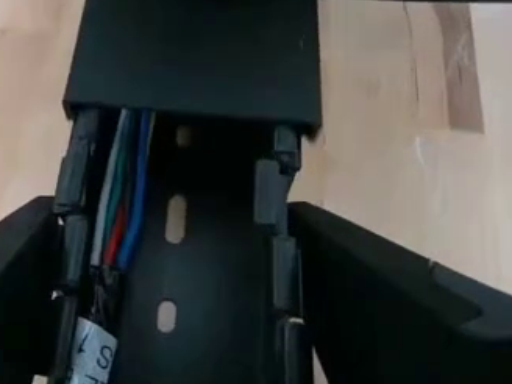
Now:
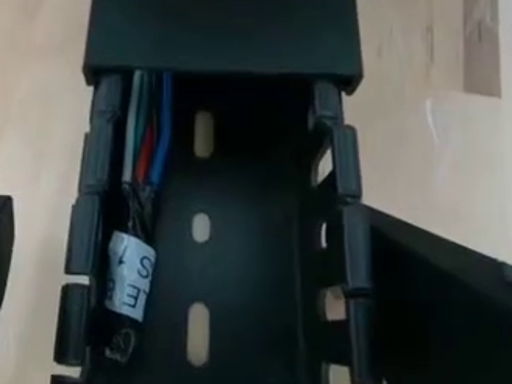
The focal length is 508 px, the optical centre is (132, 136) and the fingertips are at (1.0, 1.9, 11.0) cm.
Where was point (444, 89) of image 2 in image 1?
[431, 127]
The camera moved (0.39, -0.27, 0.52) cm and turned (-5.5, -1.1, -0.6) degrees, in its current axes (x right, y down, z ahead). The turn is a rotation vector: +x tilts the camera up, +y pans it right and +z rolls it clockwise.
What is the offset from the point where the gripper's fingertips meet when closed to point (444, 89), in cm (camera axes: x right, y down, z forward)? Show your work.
In image 1: (431, 127)
Lens distortion: small
Corrected for the turn = (431, 127) rotated by (5.5, 1.1, 0.6) degrees = (447, 81)
Parallax in y = 81 − 89 = -8 px, too small to triangulate
Depth by eye ≈ 13.3 cm
Right of the camera = (x − centre x) × depth ÷ focal length = (444 − 132) × 13.3 ÷ 508 = 8.2 cm
Down from the camera = (y − centre y) × depth ÷ focal length = (89 − 136) × 13.3 ÷ 508 = -1.2 cm
From the fingertips = (right, down, depth) − fingertips = (8.2, -1.2, 13.3) − (1.0, 1.9, 11.0) = (7.2, -3.1, 2.3) cm
Between the fingers? no
